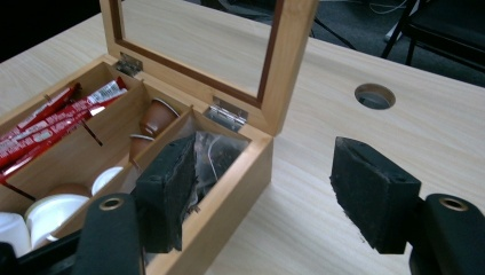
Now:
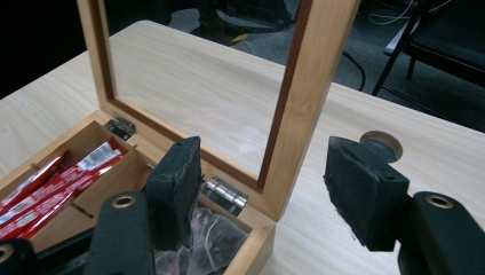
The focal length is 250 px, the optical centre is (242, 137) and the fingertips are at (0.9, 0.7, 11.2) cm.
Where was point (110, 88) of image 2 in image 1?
[119, 31]
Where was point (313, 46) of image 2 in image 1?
out of view
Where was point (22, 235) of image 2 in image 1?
[39, 147]
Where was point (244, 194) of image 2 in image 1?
[244, 112]
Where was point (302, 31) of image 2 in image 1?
out of view
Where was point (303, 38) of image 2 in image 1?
out of view
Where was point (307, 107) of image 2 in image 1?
[302, 4]
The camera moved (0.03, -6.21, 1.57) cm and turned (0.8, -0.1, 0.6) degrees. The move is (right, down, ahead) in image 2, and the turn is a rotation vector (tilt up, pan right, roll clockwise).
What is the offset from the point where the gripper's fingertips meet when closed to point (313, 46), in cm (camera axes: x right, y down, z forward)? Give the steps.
In image 1: out of view, so can't triangulate
Depth ≈ 11.9 cm
Right of the camera = (x − centre x) × depth / focal length = (313 − 242) × 11.9 / 250 = 3.4 cm
Down from the camera = (y − centre y) × depth / focal length = (46 − 137) × 11.9 / 250 = -4.3 cm
Offset = (right, down, depth) − fingertips = (3.4, -4.3, 11.9) − (0.9, 0.7, 11.2) = (2.5, -5.0, 0.7) cm
Between the fingers? no
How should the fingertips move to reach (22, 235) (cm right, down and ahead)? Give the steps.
In image 1: (39, 147)
Lens distortion: small
With the camera's turn undone = (39, 147) rotated by (-0.8, 0.1, -0.6) degrees = (40, 153)
Shift in y = 153 − 235 = -82 px
Pixels from centre = 153 − 137 = 16 px
Depth = (focal length × move down − pixels from centre × move ahead) / shift = (250 × (-6.21) − 16 × 1.57) / (-82) = (-1552.5 − 25.12) / (-82) = -1577.62 / (-82) = 19.2 cm
Right of the camera ≈ -17.1 cm
Down from the camera ≈ 7.7 cm
Offset = (right, down, depth) − fingertips = (-17.1, 7.7, 19.2) − (0.9, 0.7, 11.2) = (-18.0, 7.0, 8.0) cm
Between the fingers? no
